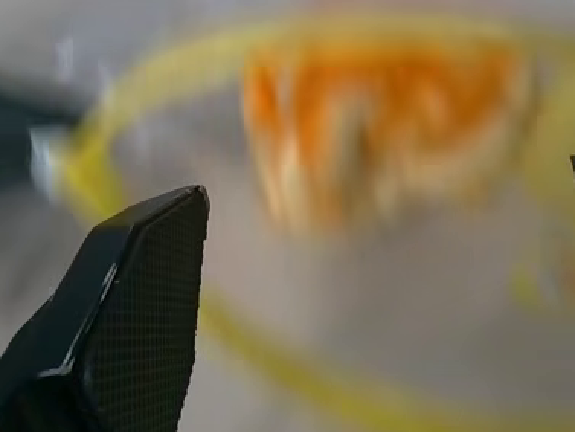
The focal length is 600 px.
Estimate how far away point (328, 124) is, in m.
0.186
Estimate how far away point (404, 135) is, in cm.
17.8
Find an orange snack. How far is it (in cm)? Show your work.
Pixel: (363, 136)
Endpoints: (250, 144), (520, 127)
Span in the image = sqrt((520 - 250)**2 + (144 - 127)**2) = 271 px
Actual span ~ 8.2 cm
Depth = focal length * actual span / span in the image = 600 * 8.2 / 271 = 18.2 cm
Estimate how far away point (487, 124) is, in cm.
17.3
